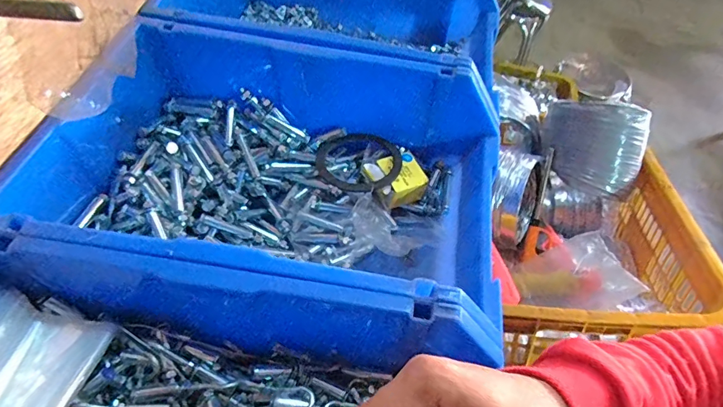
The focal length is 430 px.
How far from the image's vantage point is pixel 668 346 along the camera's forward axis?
0.310 metres

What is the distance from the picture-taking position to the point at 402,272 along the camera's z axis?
50.9 cm

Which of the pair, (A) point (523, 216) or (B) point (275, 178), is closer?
(B) point (275, 178)

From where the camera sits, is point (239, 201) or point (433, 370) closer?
point (433, 370)

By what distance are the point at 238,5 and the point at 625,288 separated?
751 millimetres

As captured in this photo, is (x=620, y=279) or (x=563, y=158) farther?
(x=563, y=158)

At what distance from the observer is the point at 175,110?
0.567m

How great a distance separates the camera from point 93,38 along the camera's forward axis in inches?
14.77

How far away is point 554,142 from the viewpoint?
70.6 centimetres

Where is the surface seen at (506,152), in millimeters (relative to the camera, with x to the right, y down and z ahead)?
(245, -83, 711)

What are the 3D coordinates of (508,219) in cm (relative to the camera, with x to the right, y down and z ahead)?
(23.7, 2.7, 67.5)

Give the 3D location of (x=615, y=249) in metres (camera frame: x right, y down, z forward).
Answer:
(0.453, 0.083, 0.735)

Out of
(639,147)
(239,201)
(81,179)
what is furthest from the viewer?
(639,147)

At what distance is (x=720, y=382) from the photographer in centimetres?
27.9

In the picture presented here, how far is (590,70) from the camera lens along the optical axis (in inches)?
64.99

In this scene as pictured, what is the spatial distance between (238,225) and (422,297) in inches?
10.45

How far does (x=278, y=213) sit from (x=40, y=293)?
241 mm

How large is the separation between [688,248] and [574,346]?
1.380ft

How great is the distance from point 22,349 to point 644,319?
24.31 inches

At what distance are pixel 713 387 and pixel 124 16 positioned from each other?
0.520 meters

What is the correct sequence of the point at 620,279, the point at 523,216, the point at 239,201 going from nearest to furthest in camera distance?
the point at 239,201 → the point at 620,279 → the point at 523,216

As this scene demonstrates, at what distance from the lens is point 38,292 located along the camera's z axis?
381 millimetres

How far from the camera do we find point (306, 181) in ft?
1.806
